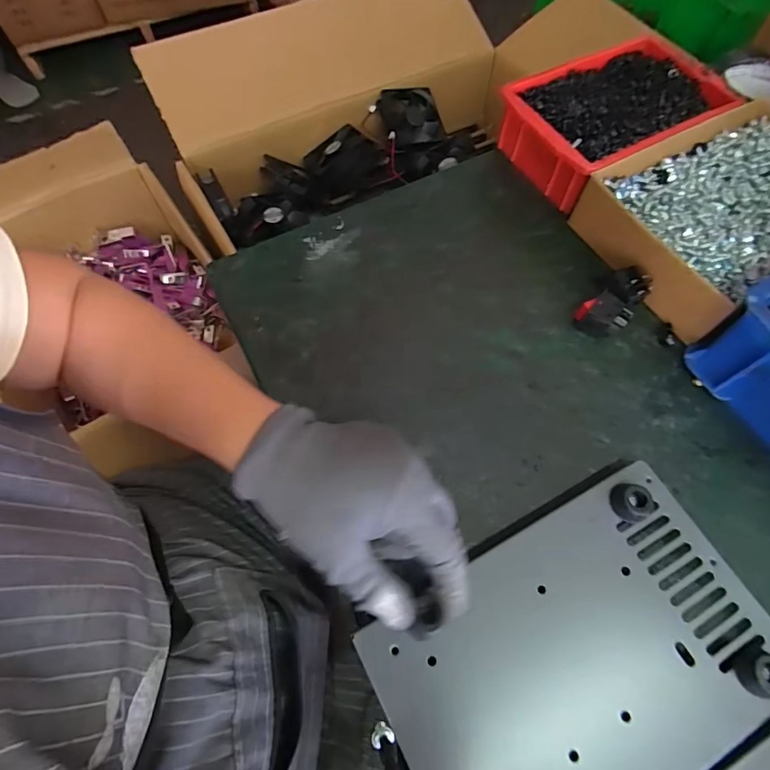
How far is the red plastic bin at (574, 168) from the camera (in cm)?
45.0
